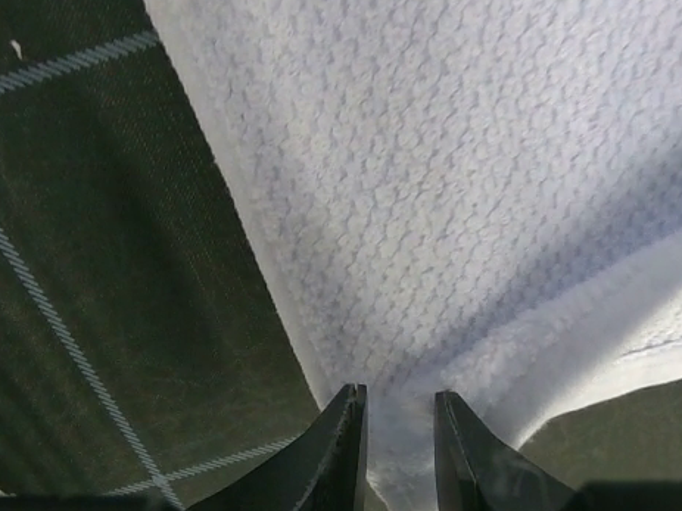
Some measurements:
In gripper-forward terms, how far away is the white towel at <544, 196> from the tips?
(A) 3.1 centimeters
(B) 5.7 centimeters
(A) 3.1 centimeters
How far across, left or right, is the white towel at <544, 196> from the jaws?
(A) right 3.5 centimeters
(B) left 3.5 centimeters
(A) right 3.5 centimeters
